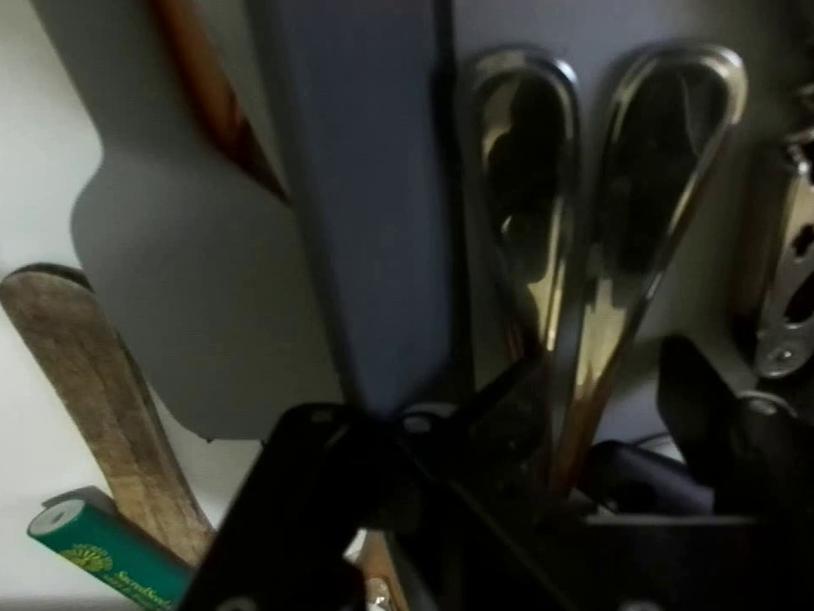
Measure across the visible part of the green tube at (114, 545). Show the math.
Real size ≈ 2.1 cm
Edges: (95, 576), (127, 526)
Size in the image = √((127 − 95)² + (576 − 526)²) = 59 px
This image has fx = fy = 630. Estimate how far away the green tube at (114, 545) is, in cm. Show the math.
Depth = focal length × real size / size in the image = 630 × 2.1 / 59 = 22.4 cm
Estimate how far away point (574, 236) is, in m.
0.135
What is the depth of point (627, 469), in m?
0.171
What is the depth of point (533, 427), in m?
0.120
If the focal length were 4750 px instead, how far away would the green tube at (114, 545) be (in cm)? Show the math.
Depth = focal length × real size / size in the image = 4750 × 2.1 / 59 = 169.1 cm
